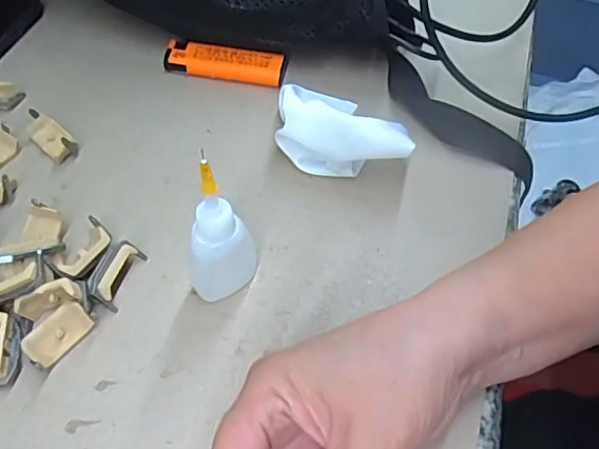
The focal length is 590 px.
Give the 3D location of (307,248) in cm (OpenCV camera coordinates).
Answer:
(0.4, 1.3, 32.3)

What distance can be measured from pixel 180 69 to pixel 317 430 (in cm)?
27.3

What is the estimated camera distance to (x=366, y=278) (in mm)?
315

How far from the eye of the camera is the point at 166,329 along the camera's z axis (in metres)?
0.296

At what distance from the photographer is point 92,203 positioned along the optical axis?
341mm

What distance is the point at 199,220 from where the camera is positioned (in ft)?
0.862

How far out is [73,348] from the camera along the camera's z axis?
0.288 metres

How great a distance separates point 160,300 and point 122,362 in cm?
3.6

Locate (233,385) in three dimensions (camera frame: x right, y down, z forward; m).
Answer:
(-0.031, 0.077, 0.280)

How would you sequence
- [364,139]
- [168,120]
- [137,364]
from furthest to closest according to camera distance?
[168,120] → [364,139] → [137,364]

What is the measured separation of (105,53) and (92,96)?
0.045m

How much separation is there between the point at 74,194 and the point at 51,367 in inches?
4.23

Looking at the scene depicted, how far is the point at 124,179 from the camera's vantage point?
1.157ft

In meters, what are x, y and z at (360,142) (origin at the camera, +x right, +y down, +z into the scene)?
(0.034, -0.045, 0.325)

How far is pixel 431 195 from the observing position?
13.74 inches

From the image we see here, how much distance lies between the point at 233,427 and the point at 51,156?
0.221 meters

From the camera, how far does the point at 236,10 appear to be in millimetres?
371

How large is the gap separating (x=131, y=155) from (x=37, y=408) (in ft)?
0.520

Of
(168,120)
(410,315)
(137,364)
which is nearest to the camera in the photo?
(410,315)

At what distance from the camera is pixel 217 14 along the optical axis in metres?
0.377

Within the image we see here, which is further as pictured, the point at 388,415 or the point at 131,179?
the point at 131,179

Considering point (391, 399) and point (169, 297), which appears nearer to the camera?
point (391, 399)

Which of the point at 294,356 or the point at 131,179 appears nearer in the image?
the point at 294,356
